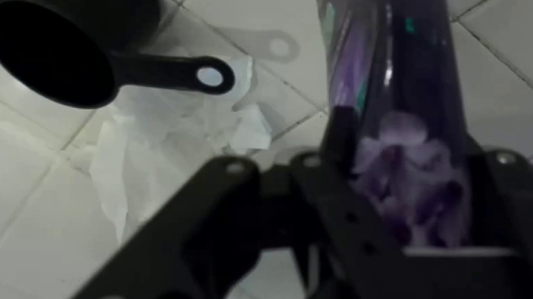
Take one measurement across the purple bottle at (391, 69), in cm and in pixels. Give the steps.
Actual size ≈ 3.9 cm
Edges: (329, 79), (454, 61)
Apparent size = √((454 − 329)² + (79 − 61)²) = 126 px
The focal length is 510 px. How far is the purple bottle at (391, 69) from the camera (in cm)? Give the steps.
Depth = focal length × actual size / apparent size = 510 × 3.9 / 126 = 15.8 cm
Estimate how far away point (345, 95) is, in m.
0.154
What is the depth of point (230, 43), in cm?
31.7
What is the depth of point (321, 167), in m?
0.124
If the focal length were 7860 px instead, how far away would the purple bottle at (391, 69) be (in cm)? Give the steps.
Depth = focal length × actual size / apparent size = 7860 × 3.9 / 126 = 243.3 cm
